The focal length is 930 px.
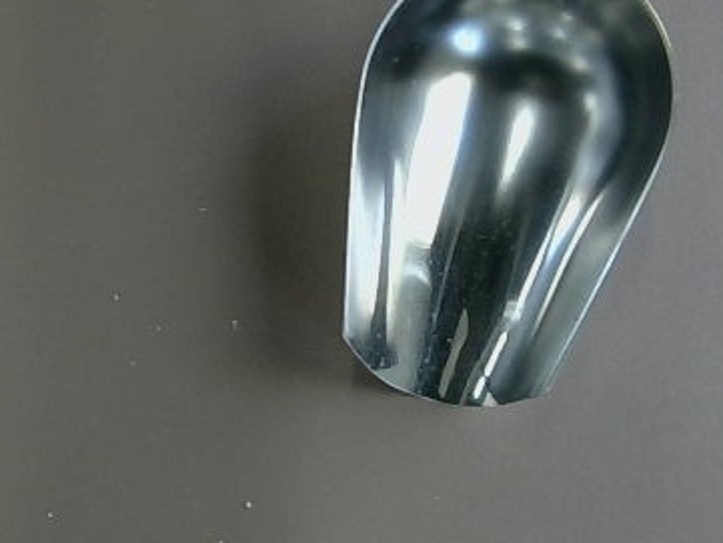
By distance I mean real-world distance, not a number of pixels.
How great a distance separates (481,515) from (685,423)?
0.08 m

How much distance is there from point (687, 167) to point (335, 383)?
0.476 ft

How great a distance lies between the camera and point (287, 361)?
32.6cm

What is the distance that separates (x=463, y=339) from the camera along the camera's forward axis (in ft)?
1.00

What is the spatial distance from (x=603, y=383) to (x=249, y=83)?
165 millimetres

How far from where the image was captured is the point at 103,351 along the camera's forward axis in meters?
0.33

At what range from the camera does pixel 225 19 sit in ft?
1.11

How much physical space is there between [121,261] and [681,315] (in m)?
0.20

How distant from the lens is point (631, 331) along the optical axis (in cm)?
32.1

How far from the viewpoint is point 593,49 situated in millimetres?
300

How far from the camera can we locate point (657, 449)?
316 mm

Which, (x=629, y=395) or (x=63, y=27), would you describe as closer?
(x=629, y=395)

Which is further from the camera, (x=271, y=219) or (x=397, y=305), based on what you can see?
(x=271, y=219)

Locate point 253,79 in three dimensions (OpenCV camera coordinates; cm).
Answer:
(-3.9, -6.9, 33.7)

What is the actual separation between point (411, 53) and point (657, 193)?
0.329ft

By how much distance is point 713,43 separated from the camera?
0.33 metres

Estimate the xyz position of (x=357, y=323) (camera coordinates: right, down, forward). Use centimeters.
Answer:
(-0.1, 1.8, 31.0)

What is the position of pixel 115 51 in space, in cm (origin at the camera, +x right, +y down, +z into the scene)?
(-8.9, -8.0, 34.1)

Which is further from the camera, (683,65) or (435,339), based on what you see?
(683,65)

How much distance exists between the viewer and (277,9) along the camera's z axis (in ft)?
1.11

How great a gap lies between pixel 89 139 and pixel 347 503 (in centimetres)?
16.0
